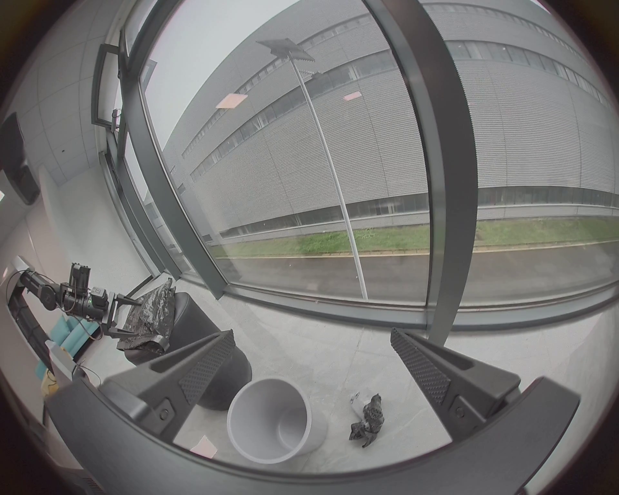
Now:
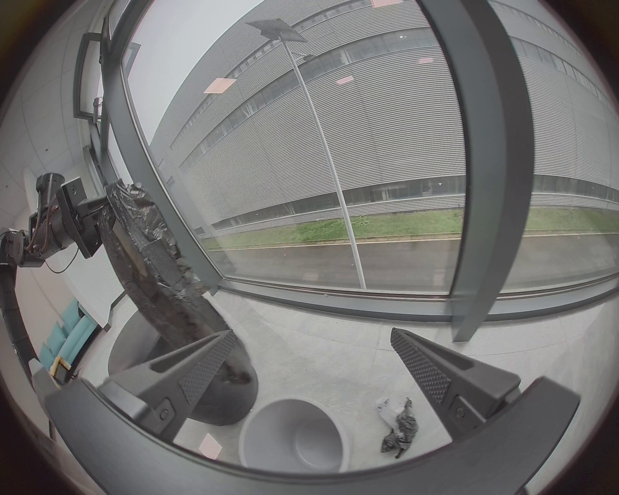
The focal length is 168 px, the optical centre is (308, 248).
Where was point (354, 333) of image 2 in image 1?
[338, 336]
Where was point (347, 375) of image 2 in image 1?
[329, 372]
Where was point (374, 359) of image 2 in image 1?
[353, 359]
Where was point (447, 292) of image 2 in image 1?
[424, 303]
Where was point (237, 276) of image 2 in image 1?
[241, 283]
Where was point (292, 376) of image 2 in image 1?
[281, 371]
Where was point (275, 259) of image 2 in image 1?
[274, 268]
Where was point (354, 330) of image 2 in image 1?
[338, 334]
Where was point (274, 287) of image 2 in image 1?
[273, 294]
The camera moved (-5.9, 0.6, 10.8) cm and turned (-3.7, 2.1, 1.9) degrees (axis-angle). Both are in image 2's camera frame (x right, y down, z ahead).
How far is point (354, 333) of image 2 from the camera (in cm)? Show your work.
Match in image 1: (338, 336)
Lens distortion: too large to triangulate
Depth by eye ≈ 59.9 cm
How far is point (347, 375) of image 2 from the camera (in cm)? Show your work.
Match in image 1: (329, 372)
Lens distortion: too large to triangulate
Depth by eye ≈ 47.3 cm
